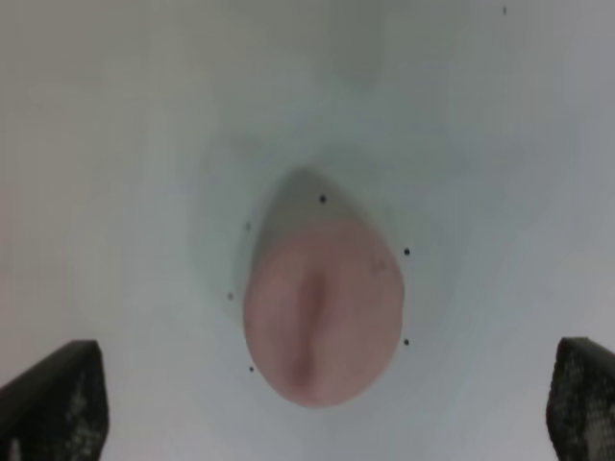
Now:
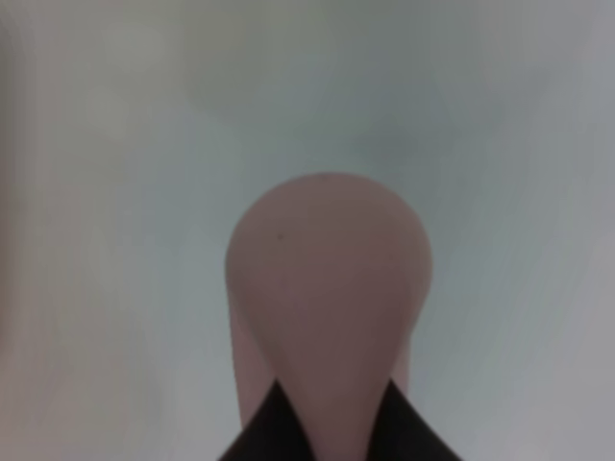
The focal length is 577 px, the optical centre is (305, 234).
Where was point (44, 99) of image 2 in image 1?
out of view
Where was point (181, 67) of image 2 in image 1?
out of view
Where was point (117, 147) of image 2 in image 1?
out of view
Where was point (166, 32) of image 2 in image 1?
out of view
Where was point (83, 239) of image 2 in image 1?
[15, 102]
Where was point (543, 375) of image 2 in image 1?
[573, 273]
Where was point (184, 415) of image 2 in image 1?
[141, 321]
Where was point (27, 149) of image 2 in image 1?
out of view
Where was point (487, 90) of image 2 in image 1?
out of view
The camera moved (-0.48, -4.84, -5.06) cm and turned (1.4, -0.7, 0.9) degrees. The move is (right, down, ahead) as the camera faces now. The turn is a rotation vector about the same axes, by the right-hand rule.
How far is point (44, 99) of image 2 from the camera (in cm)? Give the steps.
In image 1: out of view, so can't triangulate
Depth ≈ 28.0 cm
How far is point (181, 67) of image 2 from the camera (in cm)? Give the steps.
In image 1: out of view, so can't triangulate
Depth ≈ 27.4 cm
